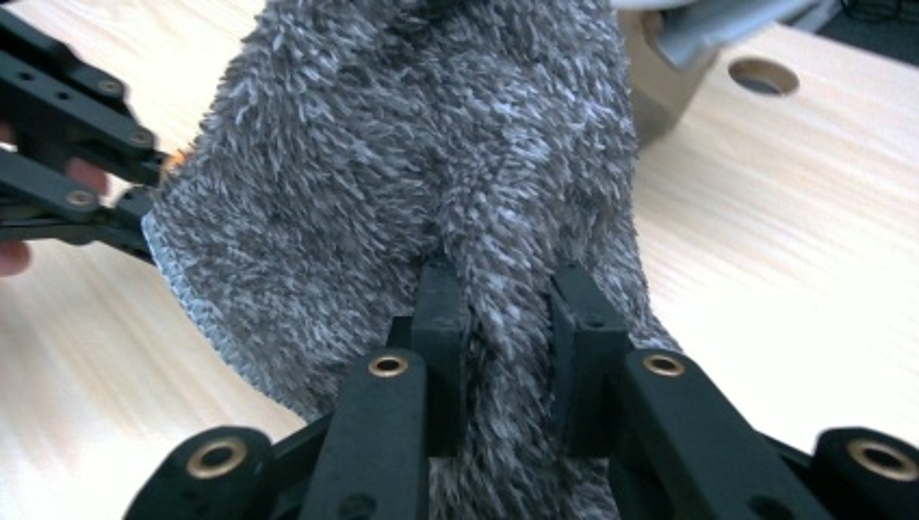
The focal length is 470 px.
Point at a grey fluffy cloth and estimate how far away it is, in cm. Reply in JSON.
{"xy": [419, 131], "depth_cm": 9.9}
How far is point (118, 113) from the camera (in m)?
0.169
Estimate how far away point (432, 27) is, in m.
0.101
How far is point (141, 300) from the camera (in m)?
0.239
